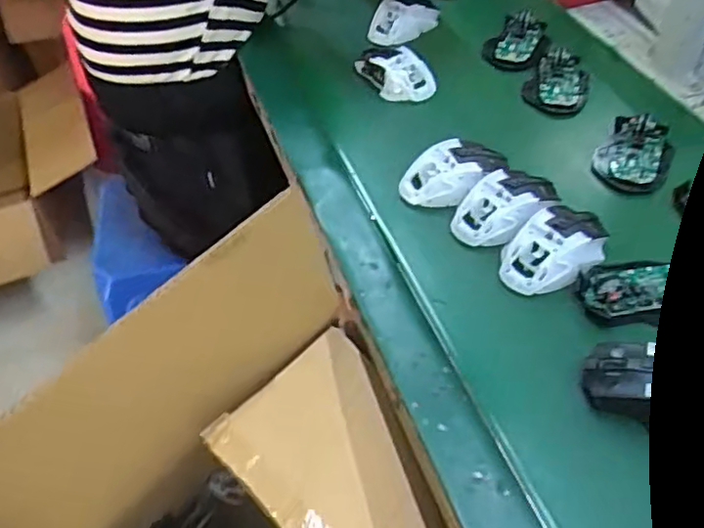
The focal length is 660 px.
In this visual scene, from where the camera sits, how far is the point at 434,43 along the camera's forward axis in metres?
0.88

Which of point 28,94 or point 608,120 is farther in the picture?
point 28,94

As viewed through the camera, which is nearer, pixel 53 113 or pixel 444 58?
pixel 444 58

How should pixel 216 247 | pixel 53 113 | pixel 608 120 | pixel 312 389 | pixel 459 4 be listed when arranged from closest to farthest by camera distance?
pixel 216 247, pixel 312 389, pixel 608 120, pixel 459 4, pixel 53 113

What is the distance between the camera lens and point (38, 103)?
5.468 ft

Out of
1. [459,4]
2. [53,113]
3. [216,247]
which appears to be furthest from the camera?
[53,113]

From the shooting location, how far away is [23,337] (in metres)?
1.53

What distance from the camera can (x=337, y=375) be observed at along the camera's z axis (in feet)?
1.90

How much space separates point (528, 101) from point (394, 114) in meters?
0.16

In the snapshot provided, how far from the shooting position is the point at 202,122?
889 millimetres

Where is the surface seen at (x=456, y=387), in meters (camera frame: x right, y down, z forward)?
(0.084, 0.100, 0.536)

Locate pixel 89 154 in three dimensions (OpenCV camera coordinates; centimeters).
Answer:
(-64.1, -26.6, 162.3)

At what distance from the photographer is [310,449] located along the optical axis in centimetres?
52.7

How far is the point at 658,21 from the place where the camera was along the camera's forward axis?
80.1cm

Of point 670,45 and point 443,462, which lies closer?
point 443,462

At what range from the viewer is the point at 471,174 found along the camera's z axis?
65.6cm

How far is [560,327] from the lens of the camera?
580mm

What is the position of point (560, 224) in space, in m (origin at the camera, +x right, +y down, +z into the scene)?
(0.189, -0.036, 0.601)

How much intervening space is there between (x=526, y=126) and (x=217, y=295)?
443mm

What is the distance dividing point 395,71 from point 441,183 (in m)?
0.20

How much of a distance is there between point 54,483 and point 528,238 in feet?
1.41

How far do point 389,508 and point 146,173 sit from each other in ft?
2.10

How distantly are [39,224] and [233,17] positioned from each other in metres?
0.89
